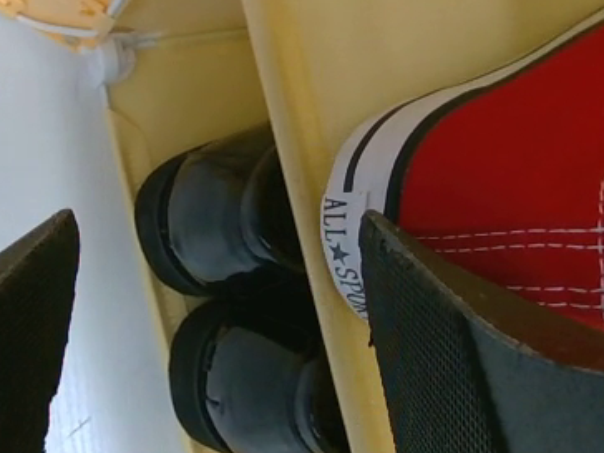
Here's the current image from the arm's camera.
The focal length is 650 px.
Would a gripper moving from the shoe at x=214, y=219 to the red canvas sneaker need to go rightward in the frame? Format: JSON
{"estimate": "yes"}
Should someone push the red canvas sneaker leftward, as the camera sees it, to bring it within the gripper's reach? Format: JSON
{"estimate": "yes"}
